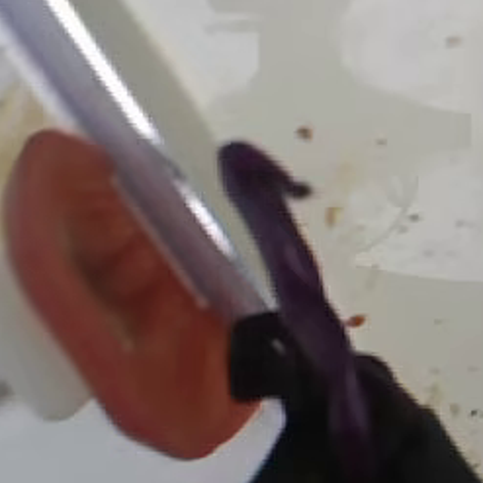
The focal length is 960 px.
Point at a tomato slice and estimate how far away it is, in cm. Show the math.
Pixel: (149, 351)
Opposite edges: (17, 159), (218, 443)
Size in pixels = √((218 − 17)² + (443 − 159)²) = 348 px
Real size ≈ 8.4 cm
Depth = focal length × real size / size in pixels = 960 × 8.4 / 348 = 23.2 cm
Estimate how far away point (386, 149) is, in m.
0.258
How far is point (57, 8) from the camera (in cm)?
24.3
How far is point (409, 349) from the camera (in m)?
0.274
